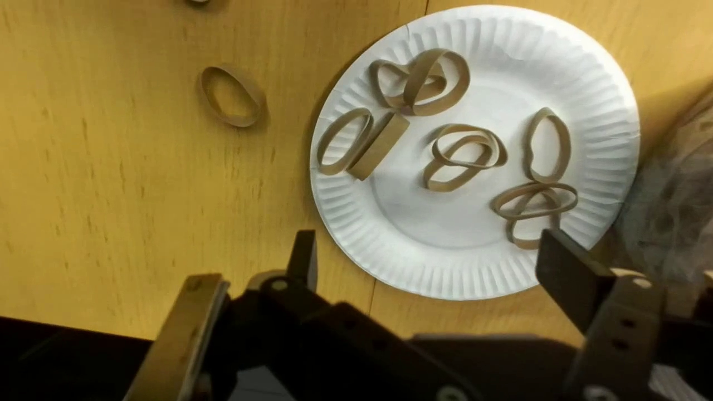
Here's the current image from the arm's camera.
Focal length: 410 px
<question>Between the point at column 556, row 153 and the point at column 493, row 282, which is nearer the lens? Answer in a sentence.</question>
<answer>The point at column 556, row 153 is nearer.</answer>
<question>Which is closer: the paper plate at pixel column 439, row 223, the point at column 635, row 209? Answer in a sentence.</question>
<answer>Pretty sure it's the point at column 635, row 209.</answer>
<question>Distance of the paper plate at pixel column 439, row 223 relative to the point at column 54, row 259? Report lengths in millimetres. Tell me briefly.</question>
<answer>Around 370 mm.</answer>
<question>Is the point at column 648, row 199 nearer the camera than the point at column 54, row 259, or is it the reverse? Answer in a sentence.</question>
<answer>The point at column 648, row 199 is in front.</answer>
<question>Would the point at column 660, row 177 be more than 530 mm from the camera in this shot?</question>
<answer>No.</answer>
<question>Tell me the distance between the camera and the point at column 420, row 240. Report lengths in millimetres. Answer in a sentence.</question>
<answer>The camera is 341 mm from the point at column 420, row 240.</answer>
